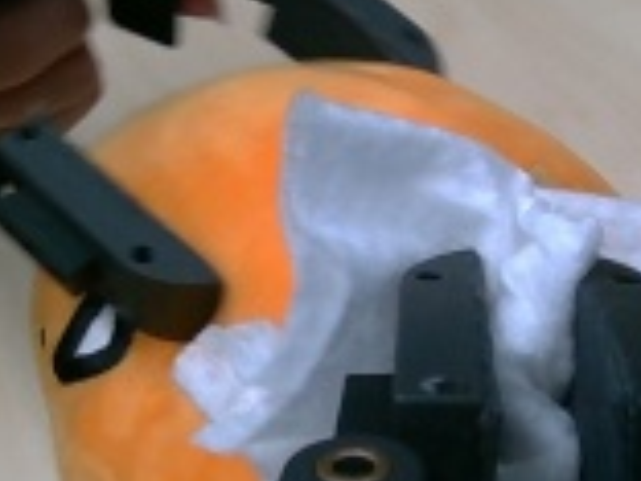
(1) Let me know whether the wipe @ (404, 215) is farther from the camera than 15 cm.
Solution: Nope
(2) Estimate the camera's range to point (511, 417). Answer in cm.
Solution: 8.7 cm
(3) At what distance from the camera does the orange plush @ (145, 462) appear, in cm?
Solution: 11.4 cm
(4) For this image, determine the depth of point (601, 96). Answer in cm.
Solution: 31.0 cm
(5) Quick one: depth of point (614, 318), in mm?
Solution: 83 mm
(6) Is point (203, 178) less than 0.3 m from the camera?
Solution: Yep
